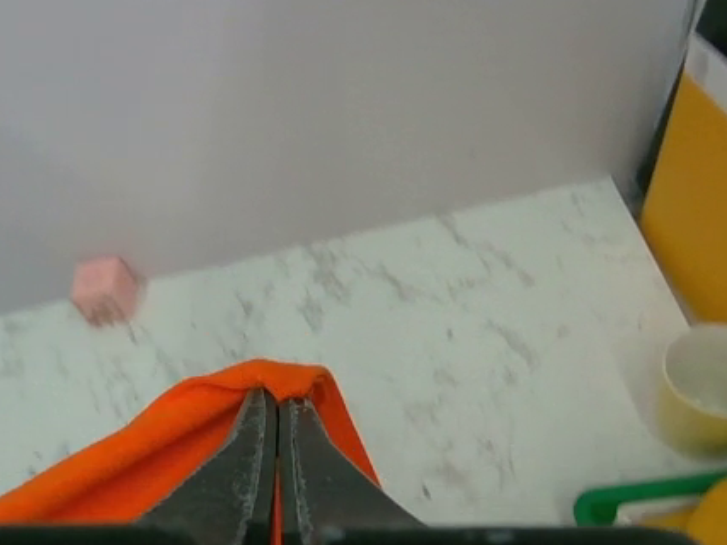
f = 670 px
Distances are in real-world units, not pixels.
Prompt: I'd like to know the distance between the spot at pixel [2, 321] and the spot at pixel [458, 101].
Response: Estimated: 651 millimetres.

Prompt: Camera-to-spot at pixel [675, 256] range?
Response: Estimated at 712 millimetres.

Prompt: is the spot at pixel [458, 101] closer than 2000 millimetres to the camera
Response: Yes

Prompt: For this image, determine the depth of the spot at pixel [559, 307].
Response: About 713 millimetres from the camera.

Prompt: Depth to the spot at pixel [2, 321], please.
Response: About 854 millimetres.

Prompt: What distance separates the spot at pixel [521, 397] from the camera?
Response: The camera is 656 millimetres from the spot at pixel [521, 397].

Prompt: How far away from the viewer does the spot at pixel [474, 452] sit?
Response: It's roughly 628 millimetres from the lens.

